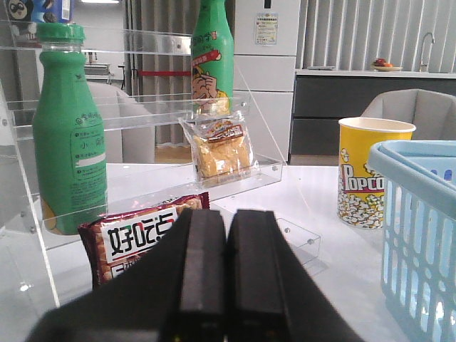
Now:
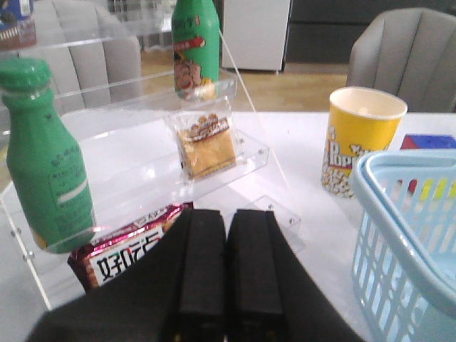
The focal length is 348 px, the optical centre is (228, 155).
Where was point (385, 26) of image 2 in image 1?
[384, 105]
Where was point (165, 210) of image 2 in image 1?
[179, 197]
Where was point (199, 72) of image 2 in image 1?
[214, 84]
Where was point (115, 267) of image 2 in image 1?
[126, 242]
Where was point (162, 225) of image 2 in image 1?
[177, 207]
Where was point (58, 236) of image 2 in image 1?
[69, 209]
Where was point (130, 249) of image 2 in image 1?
[142, 224]
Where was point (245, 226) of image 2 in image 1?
on the gripper
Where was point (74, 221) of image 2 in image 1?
[88, 195]
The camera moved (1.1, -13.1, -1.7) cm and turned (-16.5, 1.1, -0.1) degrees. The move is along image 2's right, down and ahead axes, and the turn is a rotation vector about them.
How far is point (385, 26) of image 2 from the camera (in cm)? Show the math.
Same point in image 1: (384, 105)
Lens distortion: small
Corrected for the turn = (384, 105) rotated by (16.5, -1.1, 0.1) degrees = (390, -4)
Disparity in y = -4 - 26 = -30 px
Pixels from centre = -4 - 155 = -159 px
Depth = (focal length * move down - pixels from centre * move ahead) / disparity = (348 * (-13.1) - (-159) * (-1.7)) / (-30) = (-4558.8 - 270.3) / (-30) = -4829.1 / (-30) = 161.0 cm
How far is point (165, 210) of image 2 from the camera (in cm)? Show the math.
Same point in image 1: (179, 197)
Lens distortion: small
Corrected for the turn = (179, 197) rotated by (16.5, -1.1, 0.1) degrees = (172, 96)
Disparity in y = 96 - 210 = -114 px
Pixels from centre = 96 - 155 = -59 px
Depth = (focal length * move down - pixels from centre * move ahead) / disparity = (348 * (-13.1) - (-59) * (-1.7)) / (-114) = (-4558.8 - 100.3) / (-114) = -4659.1 / (-114) = 40.9 cm
